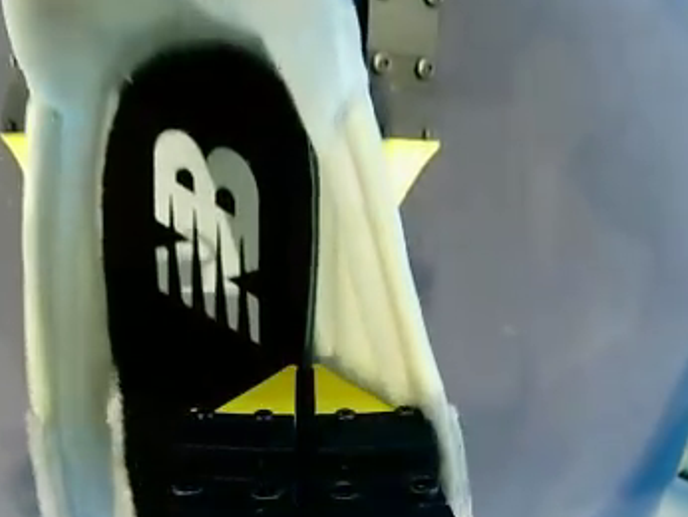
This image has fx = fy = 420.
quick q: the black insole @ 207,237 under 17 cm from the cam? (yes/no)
yes
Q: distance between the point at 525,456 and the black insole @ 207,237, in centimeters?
20.2 cm
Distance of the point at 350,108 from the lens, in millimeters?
78 mm
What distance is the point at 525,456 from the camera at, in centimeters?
20.0 cm
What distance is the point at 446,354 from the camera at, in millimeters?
178 mm
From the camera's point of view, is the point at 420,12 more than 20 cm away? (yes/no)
no
